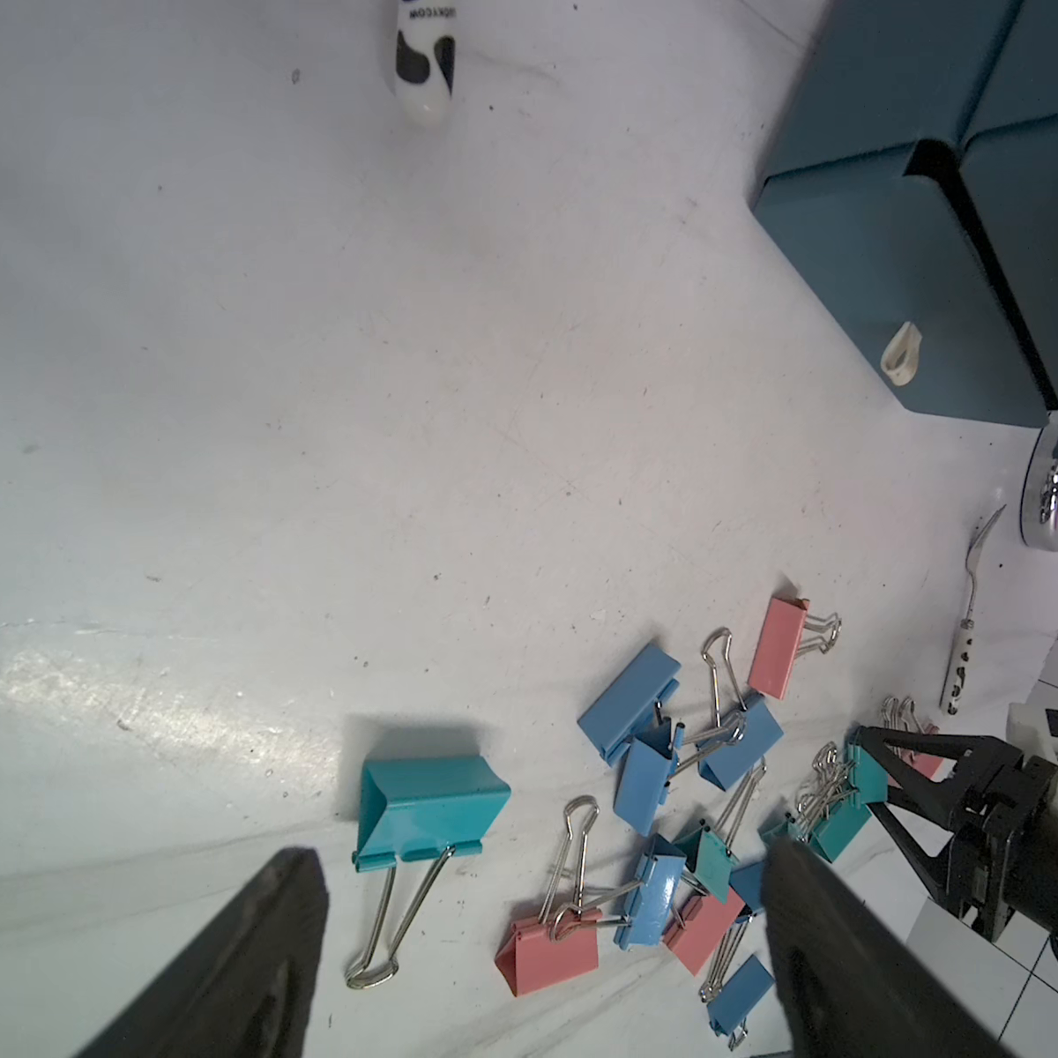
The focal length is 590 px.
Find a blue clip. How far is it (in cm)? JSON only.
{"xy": [646, 685], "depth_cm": 27.2}
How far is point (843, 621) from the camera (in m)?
0.387
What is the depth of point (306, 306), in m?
0.167
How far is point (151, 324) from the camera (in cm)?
14.9
